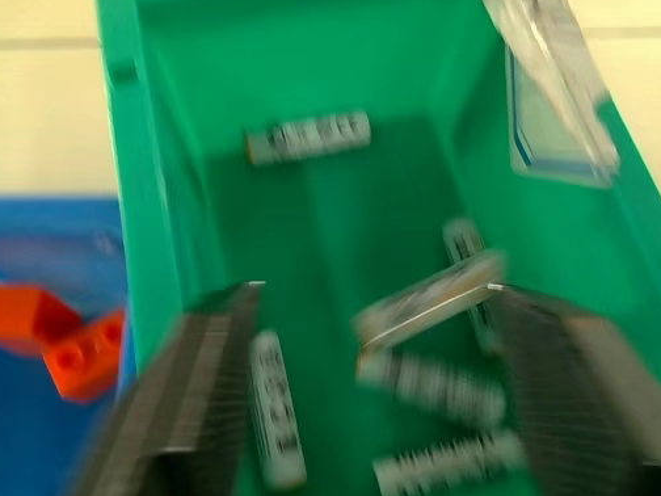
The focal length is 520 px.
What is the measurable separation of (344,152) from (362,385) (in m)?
0.09

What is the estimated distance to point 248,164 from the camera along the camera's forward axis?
0.661 feet

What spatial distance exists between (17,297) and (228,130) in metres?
0.09

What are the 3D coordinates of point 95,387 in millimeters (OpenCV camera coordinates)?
(-74, 44, 156)

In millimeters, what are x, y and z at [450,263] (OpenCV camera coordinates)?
(43, 6, 191)

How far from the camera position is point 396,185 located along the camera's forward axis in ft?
0.67

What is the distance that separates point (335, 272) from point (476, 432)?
0.07m

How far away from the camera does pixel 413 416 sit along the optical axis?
16.8 cm

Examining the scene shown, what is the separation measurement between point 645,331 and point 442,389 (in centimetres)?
6.6

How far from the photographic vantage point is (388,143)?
212mm

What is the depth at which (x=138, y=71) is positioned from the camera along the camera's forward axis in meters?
0.12

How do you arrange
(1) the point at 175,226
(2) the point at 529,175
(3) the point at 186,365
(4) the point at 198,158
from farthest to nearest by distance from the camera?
(4) the point at 198,158 > (2) the point at 529,175 > (1) the point at 175,226 > (3) the point at 186,365

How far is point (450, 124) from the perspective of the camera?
210 mm

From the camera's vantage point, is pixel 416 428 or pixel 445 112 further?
pixel 445 112

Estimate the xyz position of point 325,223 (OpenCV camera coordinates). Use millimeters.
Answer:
(-2, -9, 197)

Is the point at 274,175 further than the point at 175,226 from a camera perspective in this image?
Yes

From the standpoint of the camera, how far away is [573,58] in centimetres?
12.4

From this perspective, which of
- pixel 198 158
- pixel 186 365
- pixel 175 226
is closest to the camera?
pixel 186 365

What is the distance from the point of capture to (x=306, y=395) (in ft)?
0.55

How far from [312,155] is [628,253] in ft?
0.39

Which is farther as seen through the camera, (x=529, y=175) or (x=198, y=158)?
(x=198, y=158)

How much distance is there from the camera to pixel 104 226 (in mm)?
134

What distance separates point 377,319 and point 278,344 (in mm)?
34
